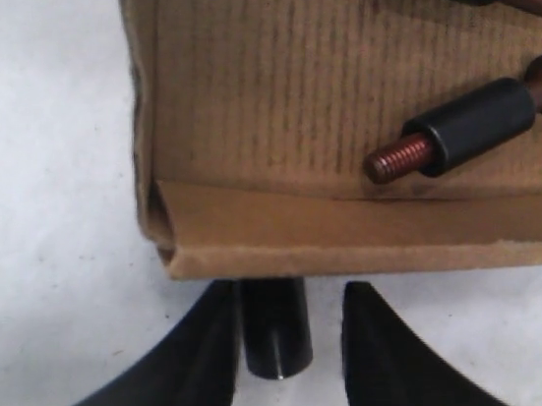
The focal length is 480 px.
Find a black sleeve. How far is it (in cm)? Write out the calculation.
Position in the image: (273, 332)
Endpoints: (243, 331), (309, 324)
Size in pixels = sqrt((309 - 243)^2 + (331 - 324)^2) = 66 px
True size ≈ 1.7 cm
Depth = focal length * true size / size in pixels = 480 * 1.7 / 66 = 12.4 cm
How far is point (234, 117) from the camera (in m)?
0.12
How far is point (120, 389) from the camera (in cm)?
7.1
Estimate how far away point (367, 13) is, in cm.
13.4
